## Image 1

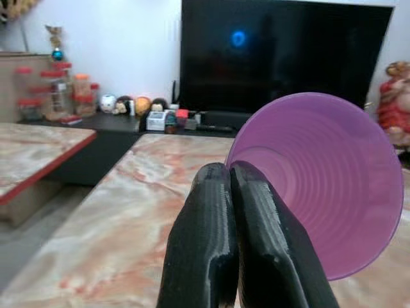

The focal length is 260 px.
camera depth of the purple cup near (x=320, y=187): 14.7 centimetres.
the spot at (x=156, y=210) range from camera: 44.6 centimetres.
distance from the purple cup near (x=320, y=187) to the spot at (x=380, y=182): 3.2 centimetres.
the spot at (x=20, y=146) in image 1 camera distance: 68.6 centimetres.
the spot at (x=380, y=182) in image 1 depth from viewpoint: 11.9 centimetres.
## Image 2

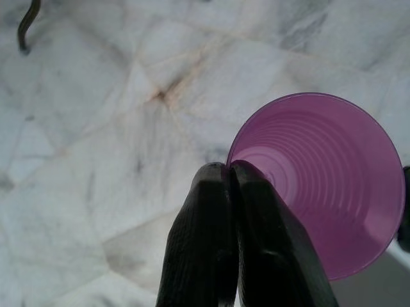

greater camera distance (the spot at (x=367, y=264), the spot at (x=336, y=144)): The spot at (x=336, y=144).
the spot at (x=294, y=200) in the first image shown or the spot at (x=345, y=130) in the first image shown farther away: The spot at (x=294, y=200) in the first image shown.
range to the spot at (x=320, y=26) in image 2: 67.1 centimetres.
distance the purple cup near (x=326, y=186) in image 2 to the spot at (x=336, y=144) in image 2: 2.3 centimetres.
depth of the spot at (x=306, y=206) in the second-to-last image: 15.0 centimetres.
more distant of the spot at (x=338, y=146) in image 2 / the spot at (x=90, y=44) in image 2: The spot at (x=90, y=44) in image 2.
